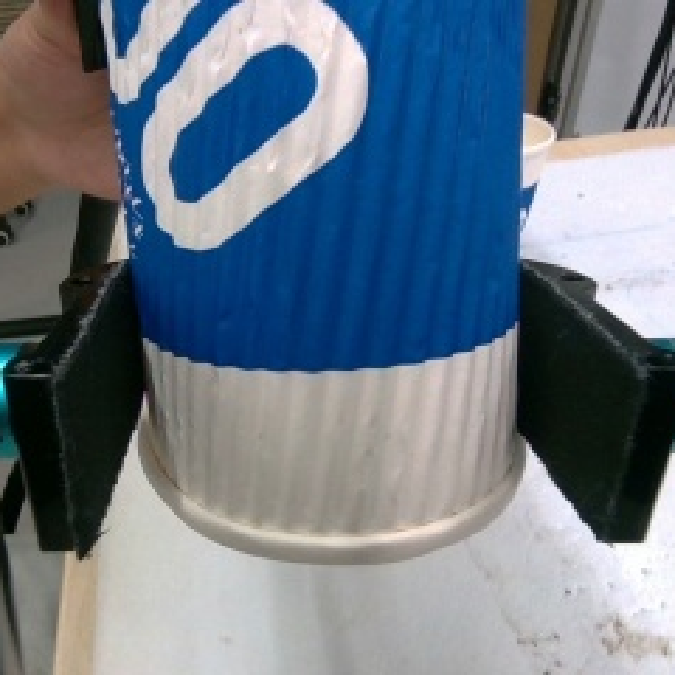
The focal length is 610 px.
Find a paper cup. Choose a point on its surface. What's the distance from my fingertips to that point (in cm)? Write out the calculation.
Where the fingertips would meet: pixel (321, 371), depth ≈ 11.2 cm
Paper cup: pixel (319, 130), depth ≈ 7.1 cm
Ahead = object depth − fingertip depth = 7.1 − 11.2 = -4.1 cm
Right of the fingertips ≈ -0.3 cm
Down from the fingertips ≈ -3.1 cm
Straight-line distance = √(ahead² + right² + down²) = √((-4.1)² + (-0.3)² + (-3.1)²) = 5.1 cm
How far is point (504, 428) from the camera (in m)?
0.091
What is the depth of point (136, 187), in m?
0.084
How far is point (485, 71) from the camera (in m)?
0.073
